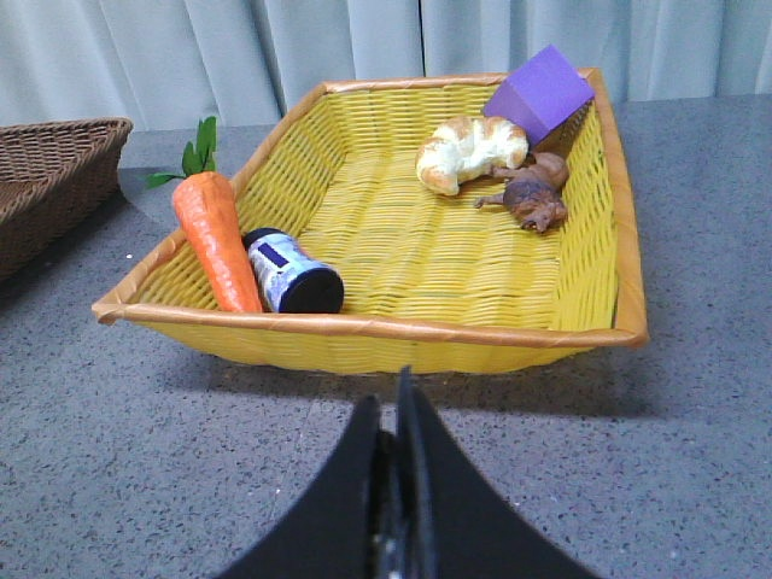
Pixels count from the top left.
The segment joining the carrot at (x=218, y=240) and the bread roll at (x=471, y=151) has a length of 24.0 centimeters.
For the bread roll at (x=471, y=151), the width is 5.5 centimeters.
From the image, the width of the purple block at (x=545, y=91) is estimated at 6.9 centimeters.
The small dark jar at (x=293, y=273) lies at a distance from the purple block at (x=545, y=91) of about 28.4 centimeters.
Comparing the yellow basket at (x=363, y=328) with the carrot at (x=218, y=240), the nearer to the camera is the yellow basket.
